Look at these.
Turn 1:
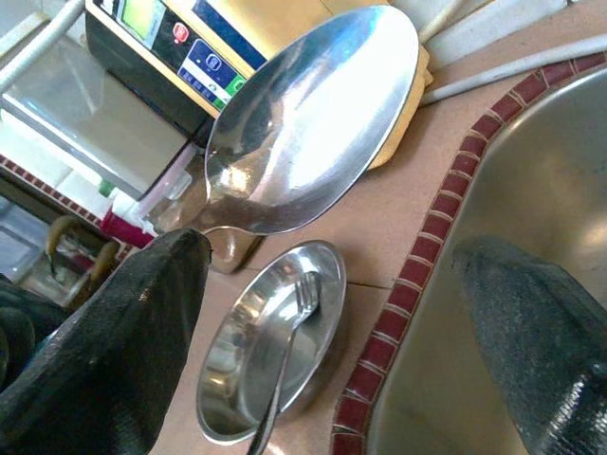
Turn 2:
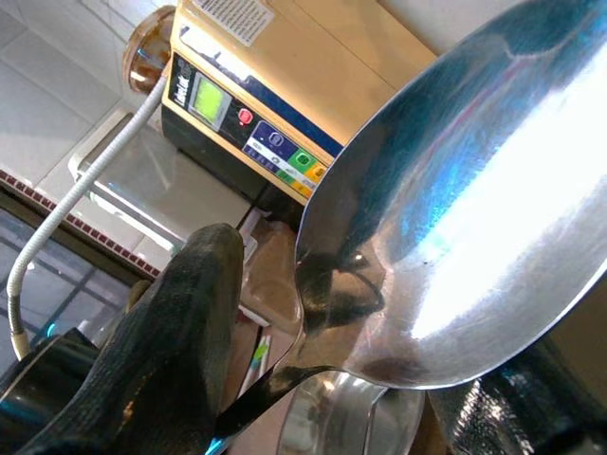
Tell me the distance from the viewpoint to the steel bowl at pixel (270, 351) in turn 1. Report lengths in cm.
30.3
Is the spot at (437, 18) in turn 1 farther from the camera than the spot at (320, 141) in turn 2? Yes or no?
Yes.
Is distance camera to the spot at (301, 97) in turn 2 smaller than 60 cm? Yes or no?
Yes.
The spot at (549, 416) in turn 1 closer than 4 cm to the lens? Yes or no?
No.
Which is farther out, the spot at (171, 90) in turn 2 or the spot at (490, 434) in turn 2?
spot at (171, 90) in turn 2
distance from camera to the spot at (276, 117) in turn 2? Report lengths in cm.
30.9
